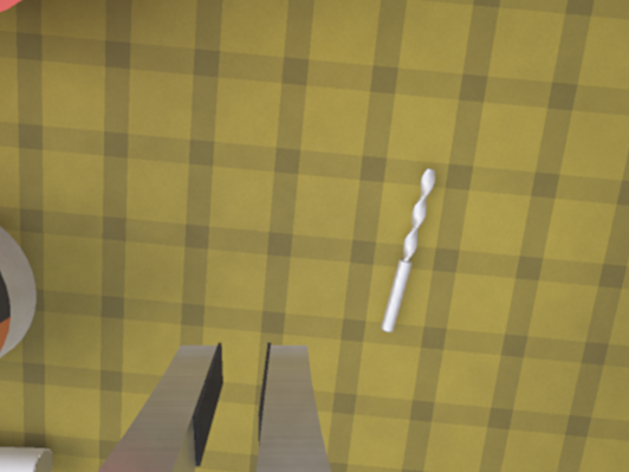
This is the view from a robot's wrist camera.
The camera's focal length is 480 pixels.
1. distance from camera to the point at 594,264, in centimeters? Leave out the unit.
16.8
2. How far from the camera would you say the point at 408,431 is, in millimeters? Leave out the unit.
180
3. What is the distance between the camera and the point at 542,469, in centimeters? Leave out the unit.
18.4
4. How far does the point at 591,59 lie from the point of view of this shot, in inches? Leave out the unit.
6.0
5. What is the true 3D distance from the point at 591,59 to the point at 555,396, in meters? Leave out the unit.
0.115
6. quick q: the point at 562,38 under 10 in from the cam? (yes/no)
yes
